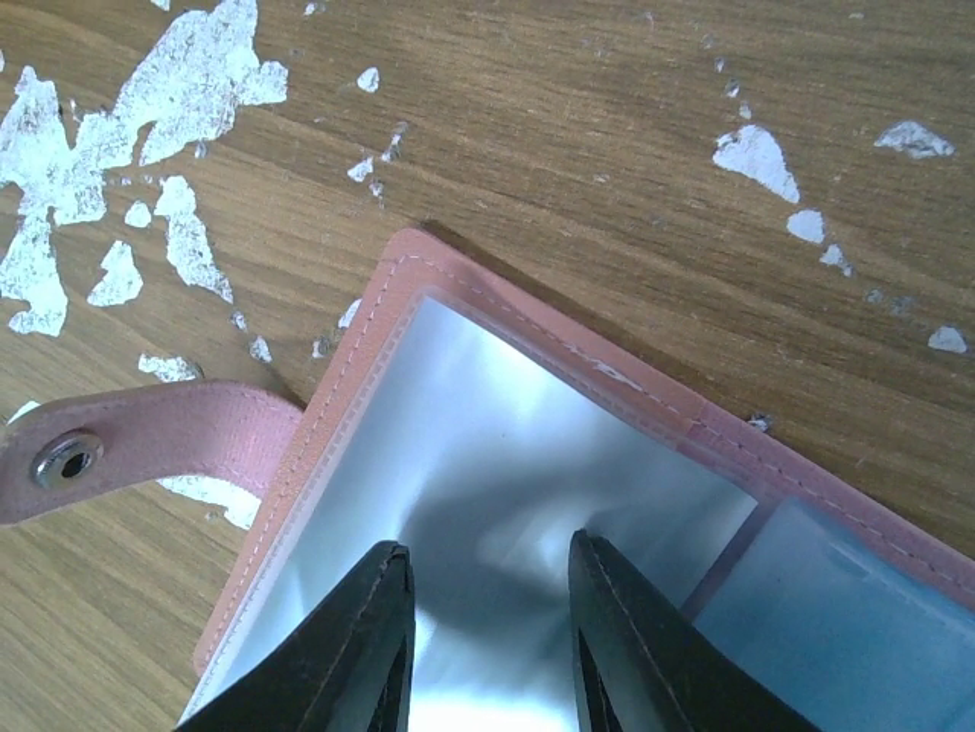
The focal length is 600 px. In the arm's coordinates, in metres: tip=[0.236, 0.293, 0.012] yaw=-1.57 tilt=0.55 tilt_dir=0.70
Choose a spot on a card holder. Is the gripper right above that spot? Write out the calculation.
Card holder: at (476, 427)
Going straight down, the gripper lands at: (496, 570)
Gap right in the picture ≈ -0.003 m
Gap up in the picture ≈ 0.023 m
Picture right, in the arm's axes = (cos(yaw), sin(yaw)) = (cos(-1.57), sin(-1.57)) = (0.001, -1.000)
Picture up, in the arm's axes = (-sin(yaw), cos(yaw)) = (1.000, 0.001)
Move = gap right × picture right + gap up × picture up = -0.003 × (0.001, -1.000) + 0.023 × (1.000, 0.001) = (0.023, 0.003) m
Goal = tip + move = (0.236, 0.293) + (0.023, 0.003) = (0.259, 0.296) m
Length of the move = √(0.023² + 0.003²) = 0.023 m
Lined up (within 0.02 m)? 0.023 ≥ 0.02, so no
